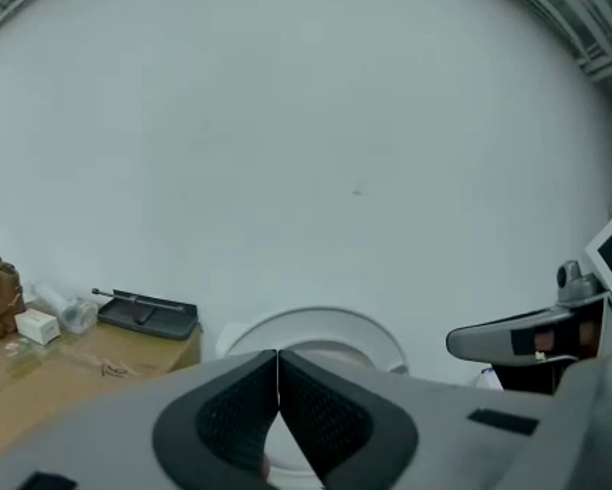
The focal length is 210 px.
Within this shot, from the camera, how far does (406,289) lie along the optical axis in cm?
58.6

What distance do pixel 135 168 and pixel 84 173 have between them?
0.21 meters

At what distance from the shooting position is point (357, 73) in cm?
51.6

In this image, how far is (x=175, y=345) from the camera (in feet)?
1.36

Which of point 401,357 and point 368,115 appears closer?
point 401,357

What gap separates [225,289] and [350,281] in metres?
0.33

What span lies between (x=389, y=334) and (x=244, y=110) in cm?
60.3

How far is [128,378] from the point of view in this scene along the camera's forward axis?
0.27 meters

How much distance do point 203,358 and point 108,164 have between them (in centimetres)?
63.9

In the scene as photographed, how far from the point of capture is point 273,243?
0.53 m

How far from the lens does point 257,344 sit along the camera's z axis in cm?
31.6

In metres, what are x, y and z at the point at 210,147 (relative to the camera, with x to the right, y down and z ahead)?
(-0.238, -0.254, 0.486)

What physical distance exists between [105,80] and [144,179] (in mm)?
421

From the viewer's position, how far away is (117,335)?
0.38 m

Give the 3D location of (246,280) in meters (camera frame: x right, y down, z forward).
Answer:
(-0.151, 0.091, 0.527)

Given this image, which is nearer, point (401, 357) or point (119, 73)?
point (401, 357)

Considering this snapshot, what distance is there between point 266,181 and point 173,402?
0.51m

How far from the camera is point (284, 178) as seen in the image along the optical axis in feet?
1.70

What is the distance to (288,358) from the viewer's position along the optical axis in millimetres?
98

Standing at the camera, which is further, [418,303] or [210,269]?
[418,303]

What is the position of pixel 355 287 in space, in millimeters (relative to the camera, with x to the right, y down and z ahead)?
(133, 113, 565)
